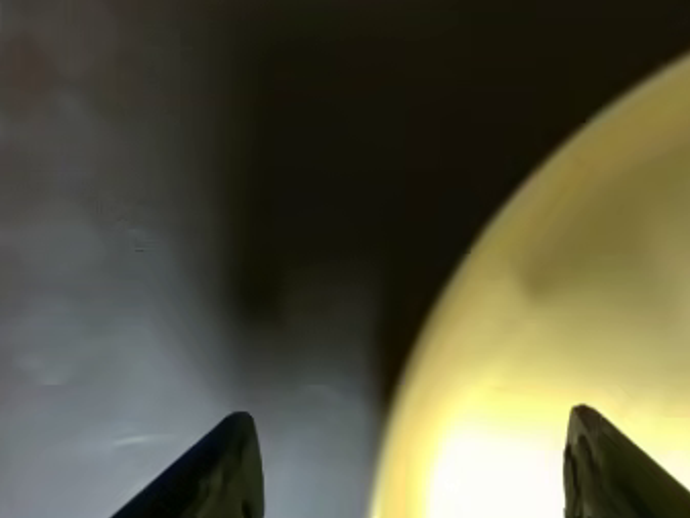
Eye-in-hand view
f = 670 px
Find the depth of the surface at (97,218). In mm, please. Answer in a sentence.

That's 121 mm.

What distance is the surface at (334,496) from the camera at? In mm, please. Answer in a sentence.

I'd estimate 132 mm.

Estimate the camera's range to the surface at (416,60). In mm, please. Tell me briefly.

Approximately 117 mm.

What depth would a depth sensor at the camera report for the surface at (564,404)? In mm, please. Answer in a sentence.

It's about 124 mm away.

Need depth of the surface at (330,11) from the camera. In mm, please. Tell me briefly.

Roughly 115 mm.

Tell me the distance from the viewpoint to the surface at (359,267). In mm, please. Answer in a sentence.

I'd say 123 mm.

